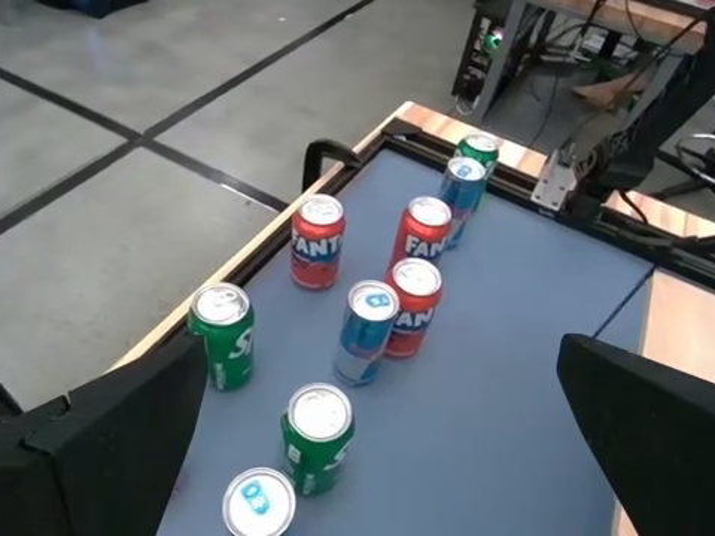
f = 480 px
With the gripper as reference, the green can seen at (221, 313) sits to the left.
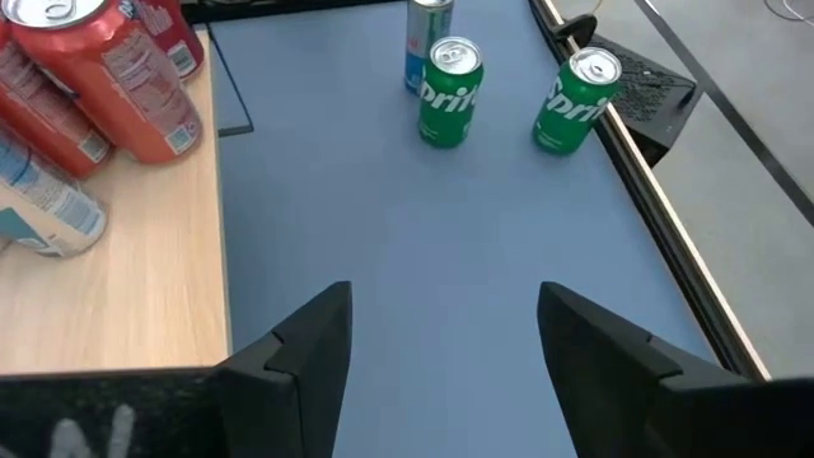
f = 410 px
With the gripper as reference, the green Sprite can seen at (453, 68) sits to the right.
